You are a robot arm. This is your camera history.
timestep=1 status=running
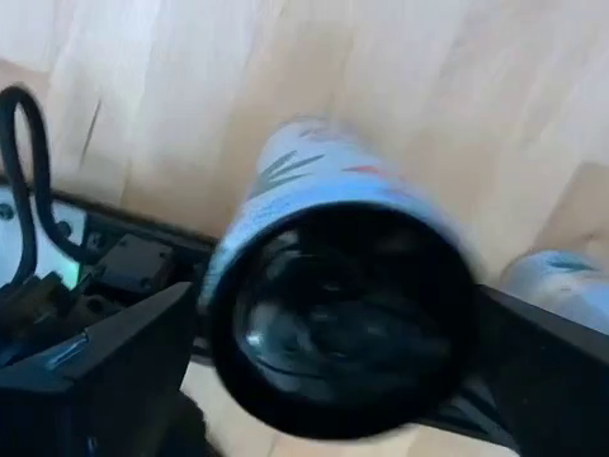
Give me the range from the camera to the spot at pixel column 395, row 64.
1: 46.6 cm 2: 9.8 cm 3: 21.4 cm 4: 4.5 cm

3

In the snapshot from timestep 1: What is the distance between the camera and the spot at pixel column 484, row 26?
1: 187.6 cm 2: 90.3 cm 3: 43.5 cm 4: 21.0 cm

4

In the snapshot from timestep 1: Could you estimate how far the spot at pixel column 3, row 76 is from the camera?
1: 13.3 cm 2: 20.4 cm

2

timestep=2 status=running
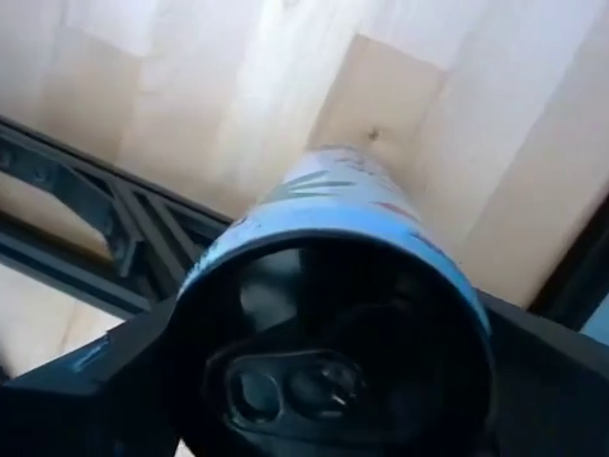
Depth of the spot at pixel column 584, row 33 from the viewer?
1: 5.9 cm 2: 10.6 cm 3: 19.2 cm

3

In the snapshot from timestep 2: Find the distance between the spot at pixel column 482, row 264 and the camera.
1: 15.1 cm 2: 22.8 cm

2

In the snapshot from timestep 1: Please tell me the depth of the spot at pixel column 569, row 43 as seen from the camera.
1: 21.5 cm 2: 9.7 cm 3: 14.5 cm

1

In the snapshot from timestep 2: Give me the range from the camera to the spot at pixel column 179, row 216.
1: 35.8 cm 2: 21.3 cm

2

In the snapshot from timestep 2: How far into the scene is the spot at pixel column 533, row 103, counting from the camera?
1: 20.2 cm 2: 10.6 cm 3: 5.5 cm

1

